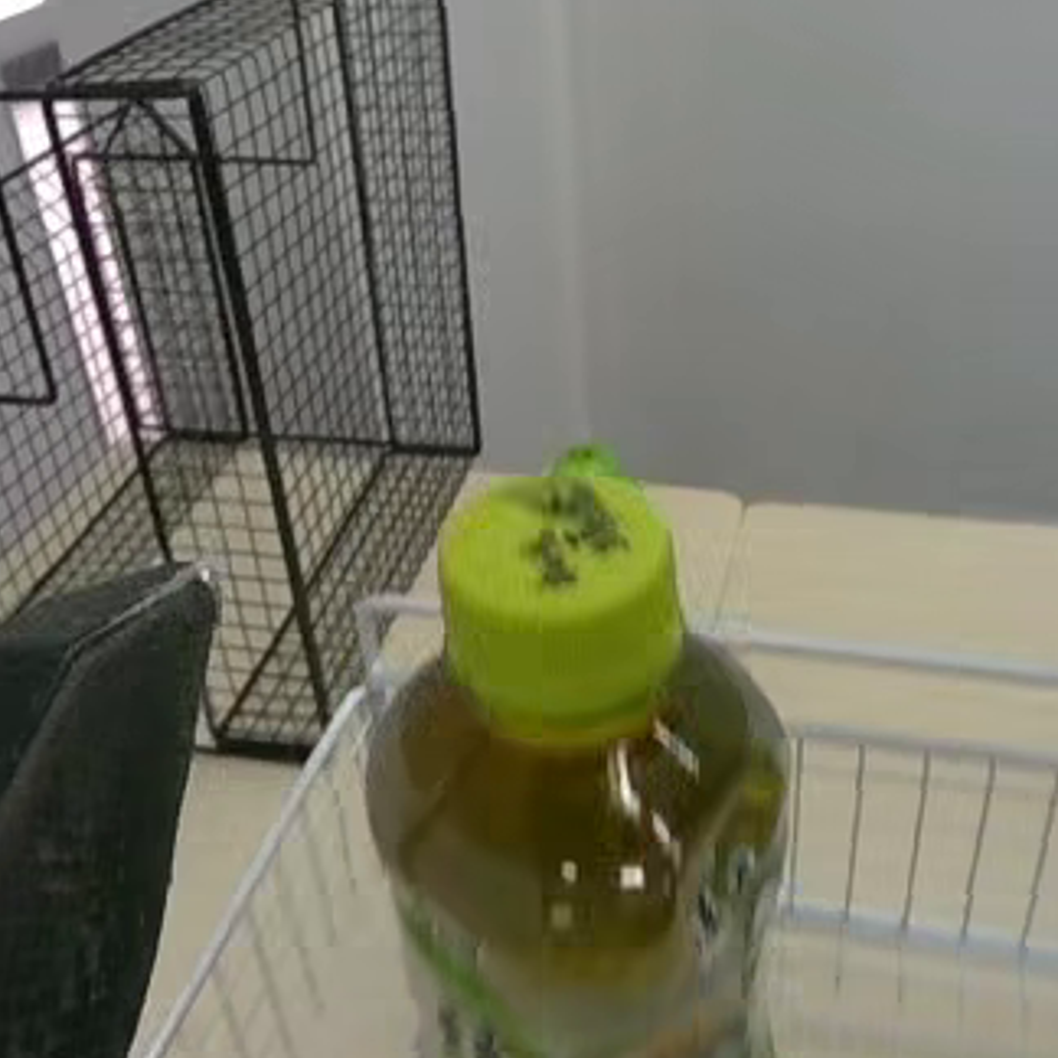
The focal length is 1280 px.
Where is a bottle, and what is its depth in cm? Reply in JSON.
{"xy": [579, 902], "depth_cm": 16.8}
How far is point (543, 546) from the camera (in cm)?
16.3
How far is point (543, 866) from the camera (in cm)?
16.9
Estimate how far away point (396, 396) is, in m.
0.804
